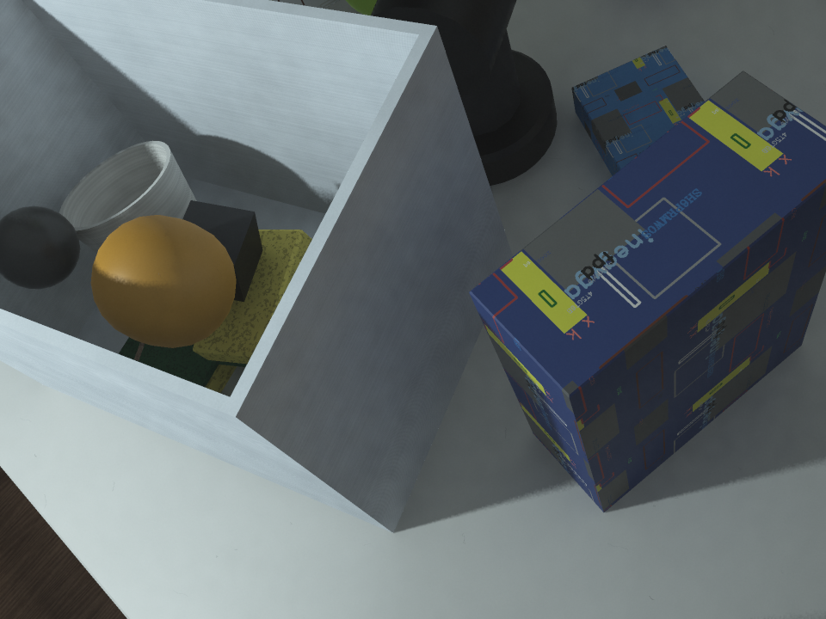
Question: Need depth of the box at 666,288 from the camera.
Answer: ~34 centimetres.

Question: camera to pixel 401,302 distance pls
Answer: ~44 centimetres.

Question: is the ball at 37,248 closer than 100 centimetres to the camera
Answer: Yes.

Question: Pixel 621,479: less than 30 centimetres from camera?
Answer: No.

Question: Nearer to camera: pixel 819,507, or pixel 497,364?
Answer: Pixel 819,507.

